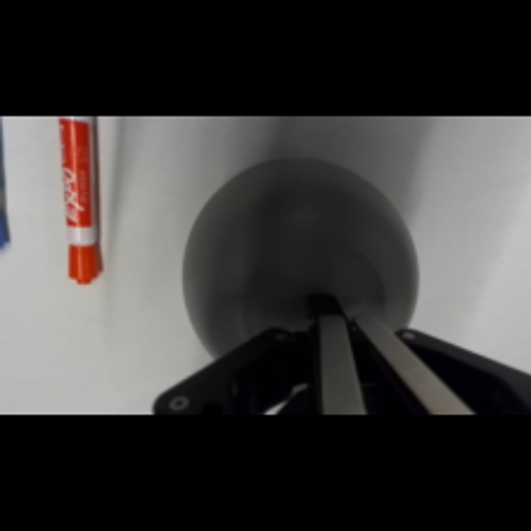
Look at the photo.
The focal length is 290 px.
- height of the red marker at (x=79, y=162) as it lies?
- ~0.6 inches.
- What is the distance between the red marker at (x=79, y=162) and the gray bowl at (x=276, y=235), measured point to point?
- ~5.4 inches.
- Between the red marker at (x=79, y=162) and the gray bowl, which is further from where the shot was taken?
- The red marker.
